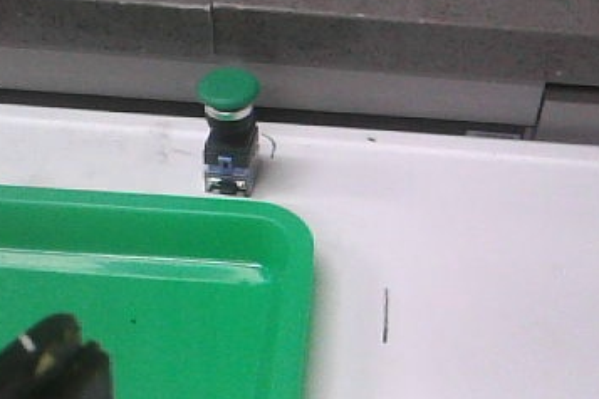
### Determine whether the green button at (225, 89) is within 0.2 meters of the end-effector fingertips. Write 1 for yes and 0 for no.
0

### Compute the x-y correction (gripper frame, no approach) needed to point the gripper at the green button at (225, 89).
0.078 meters left and 0.073 meters down

